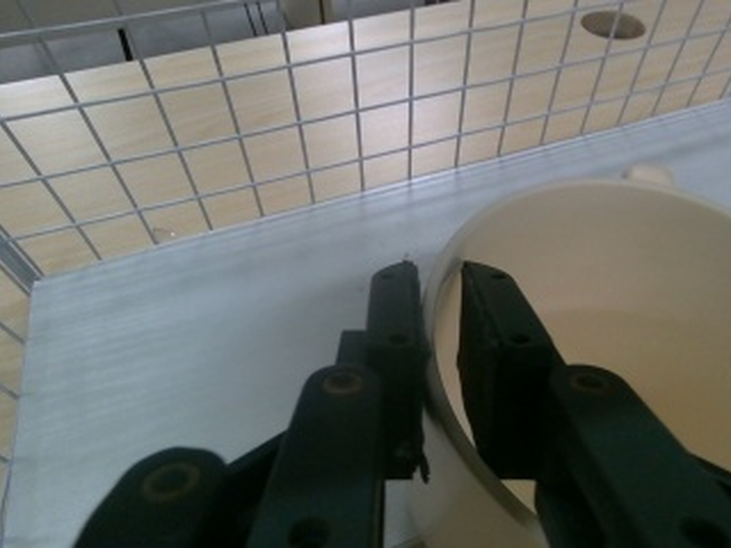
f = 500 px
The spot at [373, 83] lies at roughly 33.8 centimetres from the camera.
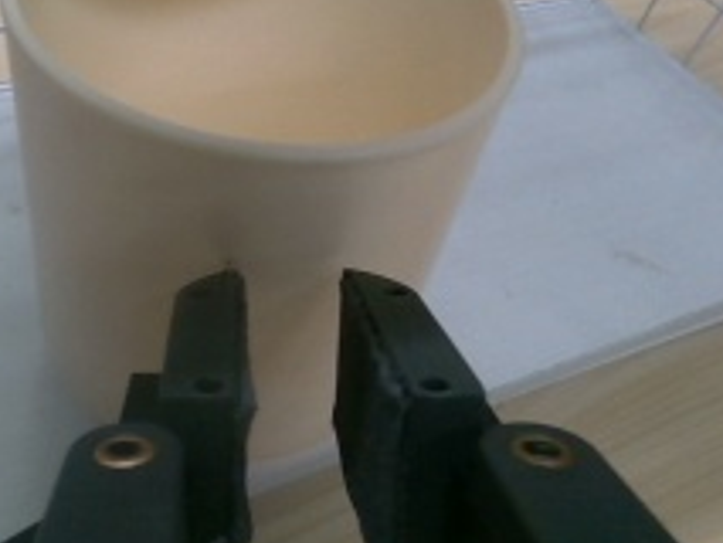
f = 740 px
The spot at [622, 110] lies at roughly 28.9 centimetres from the camera.
